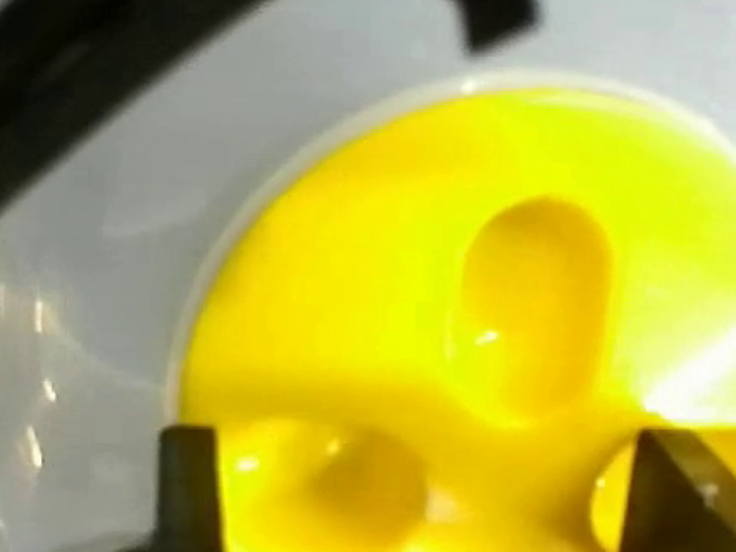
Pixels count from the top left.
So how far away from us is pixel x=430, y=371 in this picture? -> 17 cm.
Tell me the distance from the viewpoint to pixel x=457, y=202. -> 17 cm.
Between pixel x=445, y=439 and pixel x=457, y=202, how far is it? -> 3 cm.
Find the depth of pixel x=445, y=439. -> 17 cm.
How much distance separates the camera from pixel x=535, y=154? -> 17 cm.
